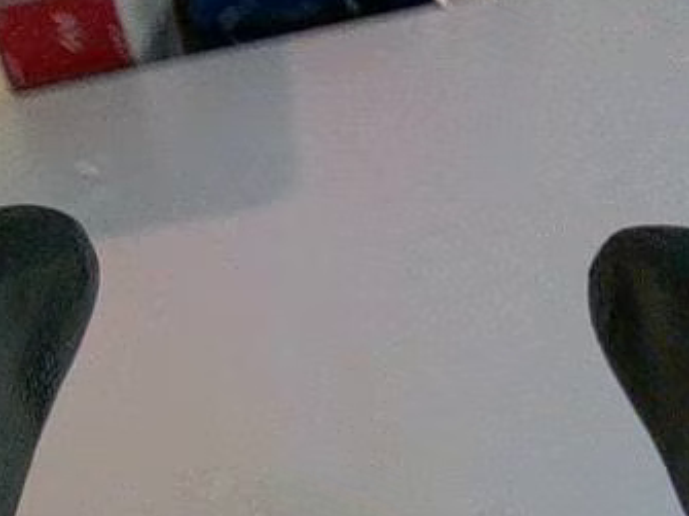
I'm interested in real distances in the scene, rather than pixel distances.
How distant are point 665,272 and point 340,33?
705mm

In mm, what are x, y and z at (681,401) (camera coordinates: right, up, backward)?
(35, -15, -92)

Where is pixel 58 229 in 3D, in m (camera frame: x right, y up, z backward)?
(-0.032, 0.003, -0.092)

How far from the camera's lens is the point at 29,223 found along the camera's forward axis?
0.294ft

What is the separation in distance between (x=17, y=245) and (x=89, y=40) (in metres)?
0.797

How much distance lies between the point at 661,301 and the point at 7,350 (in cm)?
6.7

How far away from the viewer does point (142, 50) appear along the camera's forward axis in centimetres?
85.8

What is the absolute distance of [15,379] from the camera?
3.19 inches

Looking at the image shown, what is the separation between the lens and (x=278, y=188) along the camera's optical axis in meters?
0.487

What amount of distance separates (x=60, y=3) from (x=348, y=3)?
29.5 centimetres

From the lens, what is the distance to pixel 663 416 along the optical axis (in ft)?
0.315

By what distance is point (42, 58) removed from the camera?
818 mm

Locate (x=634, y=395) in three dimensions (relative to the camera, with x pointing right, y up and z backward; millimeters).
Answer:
(33, -16, -102)

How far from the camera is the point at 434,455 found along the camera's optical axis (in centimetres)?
27.5

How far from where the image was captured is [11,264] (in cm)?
8.1

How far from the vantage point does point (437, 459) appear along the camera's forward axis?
0.273 m
